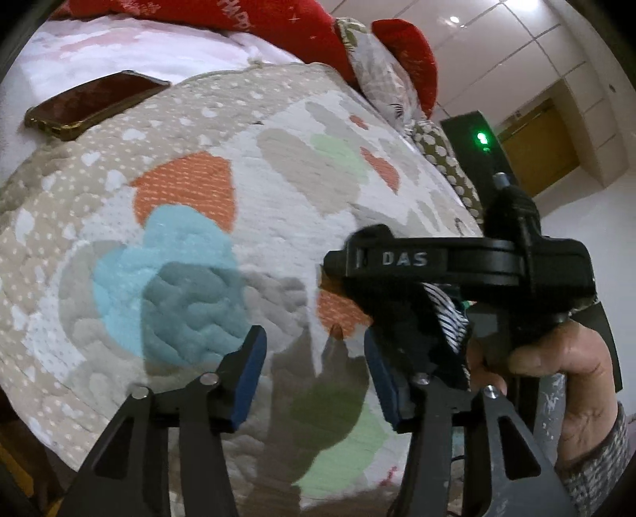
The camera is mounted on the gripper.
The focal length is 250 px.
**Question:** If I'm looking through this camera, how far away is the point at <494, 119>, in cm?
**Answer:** 141 cm.

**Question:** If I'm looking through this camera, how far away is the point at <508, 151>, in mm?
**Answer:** 1904 mm.

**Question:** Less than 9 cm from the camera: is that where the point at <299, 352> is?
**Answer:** Nope.

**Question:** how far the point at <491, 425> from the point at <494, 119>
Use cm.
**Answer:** 244 cm.

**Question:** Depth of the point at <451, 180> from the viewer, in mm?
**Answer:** 683 mm.

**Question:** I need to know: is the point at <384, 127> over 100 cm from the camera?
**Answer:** Nope.

